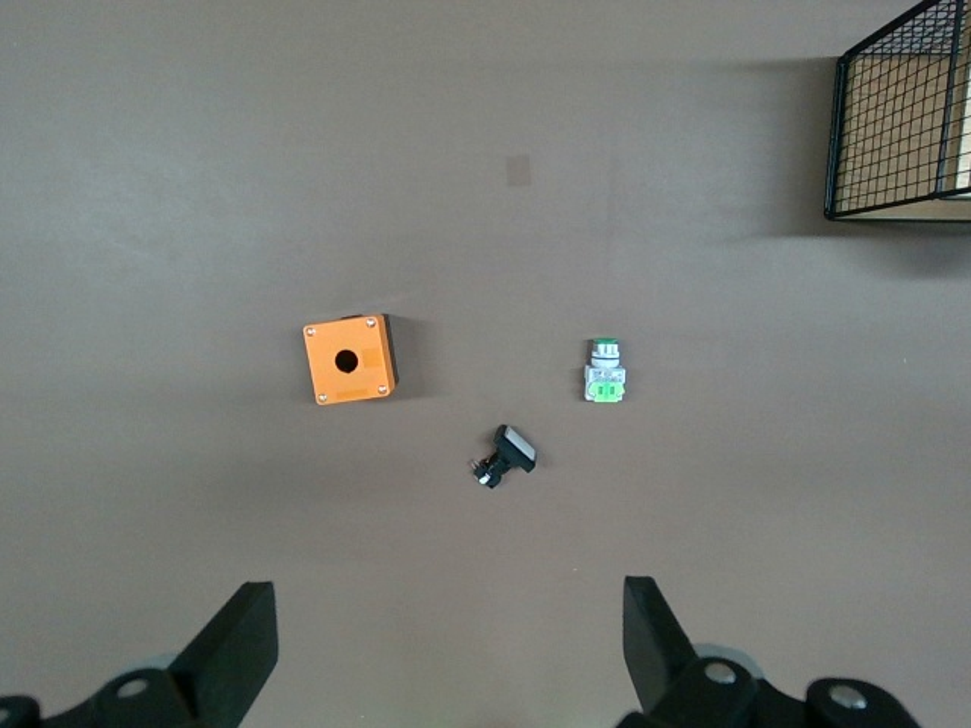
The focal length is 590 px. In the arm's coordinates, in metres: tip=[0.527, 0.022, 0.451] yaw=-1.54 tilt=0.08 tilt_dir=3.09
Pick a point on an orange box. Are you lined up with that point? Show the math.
Orange box: at (349, 349)
Going straight down, the gripper lands at: (483, 359)
Gap right in the picture ≈ -0.123 m
Gap up in the picture ≈ 0.020 m
Picture right, in the arm's axes = (cos(yaw), sin(yaw)) = (cos(-1.54), sin(-1.54)) = (0.031, -1.000)
Picture up, in the arm's axes = (-sin(yaw), cos(yaw)) = (1.000, 0.031)
Move = gap right × picture right + gap up × picture up = -0.123 × (0.031, -1.000) + 0.020 × (1.000, 0.031) = (0.016, 0.124) m
New position = tip + move = (0.527, 0.022) + (0.016, 0.124) = (0.543, 0.146) m
Length of the move = √(0.016² + 0.124²) = 0.125 m
Lined up (within 0.02 m)? 0.125 ≥ 0.02, so no
